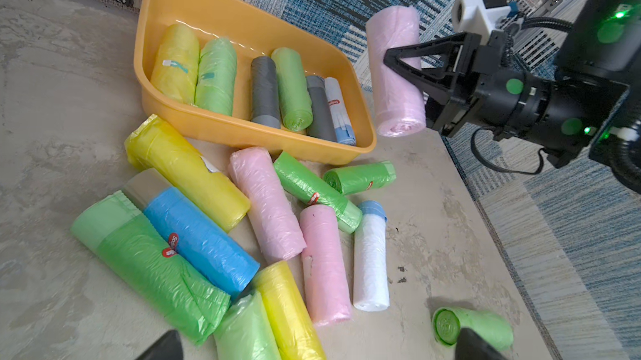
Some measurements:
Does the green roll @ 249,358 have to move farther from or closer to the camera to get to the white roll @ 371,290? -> Farther.
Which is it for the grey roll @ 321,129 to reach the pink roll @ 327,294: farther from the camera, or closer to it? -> Closer.
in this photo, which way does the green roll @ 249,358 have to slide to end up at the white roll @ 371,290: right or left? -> Right.
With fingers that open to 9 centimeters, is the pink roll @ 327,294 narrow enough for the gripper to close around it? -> Yes.
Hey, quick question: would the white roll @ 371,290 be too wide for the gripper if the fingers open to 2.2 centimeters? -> Yes.
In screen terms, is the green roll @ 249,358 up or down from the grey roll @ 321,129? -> Down.
